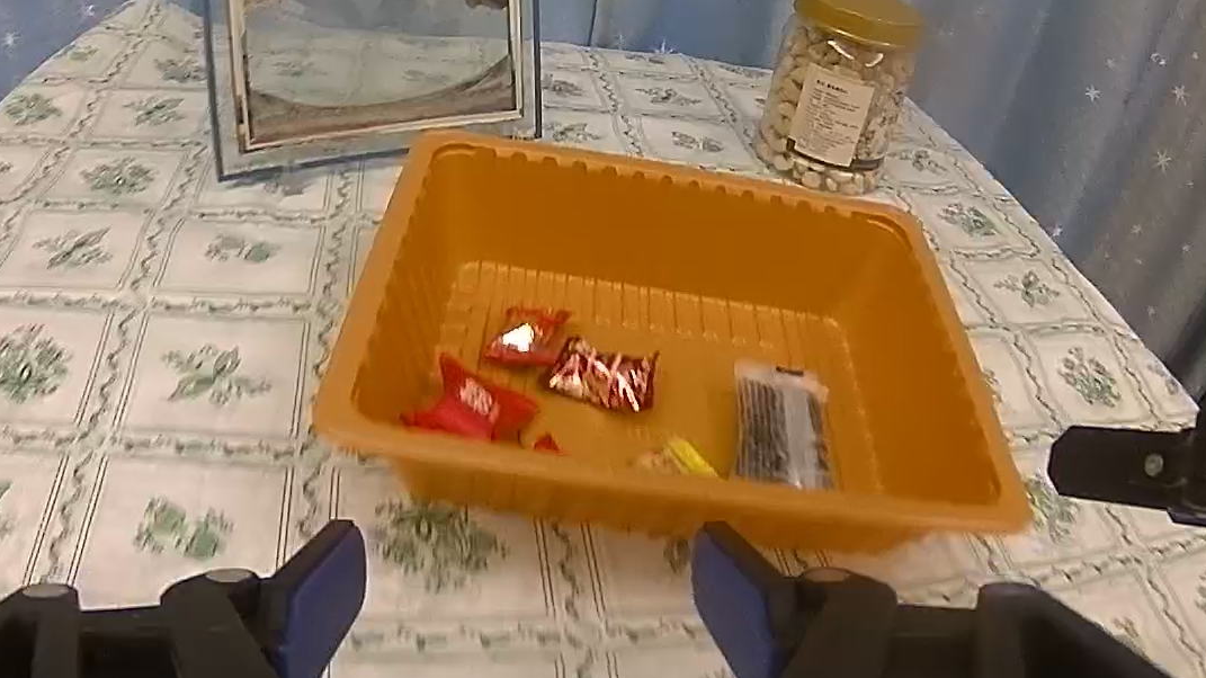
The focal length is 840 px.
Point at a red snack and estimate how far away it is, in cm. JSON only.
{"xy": [613, 380], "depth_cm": 37.8}
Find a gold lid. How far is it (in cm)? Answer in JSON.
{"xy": [838, 3], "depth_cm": 51.7}
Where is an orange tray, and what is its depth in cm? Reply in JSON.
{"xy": [695, 268], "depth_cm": 44.2}
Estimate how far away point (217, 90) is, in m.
0.45
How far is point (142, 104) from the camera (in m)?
0.55
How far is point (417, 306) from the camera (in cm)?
36.7
